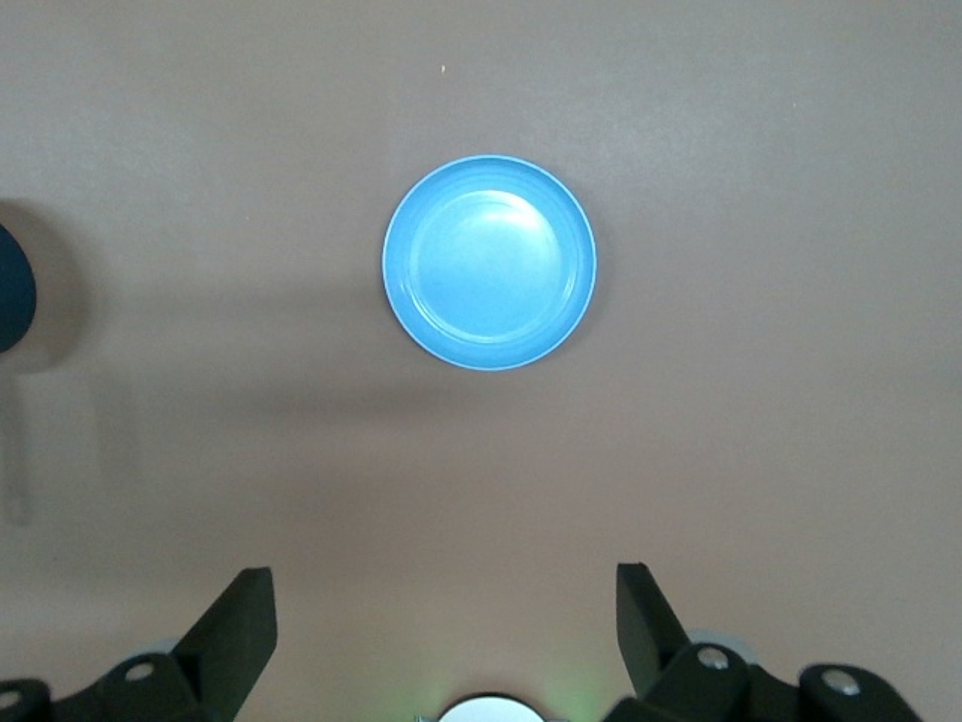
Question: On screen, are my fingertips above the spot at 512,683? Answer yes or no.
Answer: Yes.

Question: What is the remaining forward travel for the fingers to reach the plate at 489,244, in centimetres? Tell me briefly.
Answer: Around 39 centimetres to go.

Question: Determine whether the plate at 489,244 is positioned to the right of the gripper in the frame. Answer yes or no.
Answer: Yes

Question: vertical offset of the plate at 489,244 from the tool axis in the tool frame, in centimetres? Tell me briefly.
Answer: The plate at 489,244 is 13 centimetres up.

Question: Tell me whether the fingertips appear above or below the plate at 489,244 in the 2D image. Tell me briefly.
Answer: The fingertips appear below the plate at 489,244 in the 2D image.

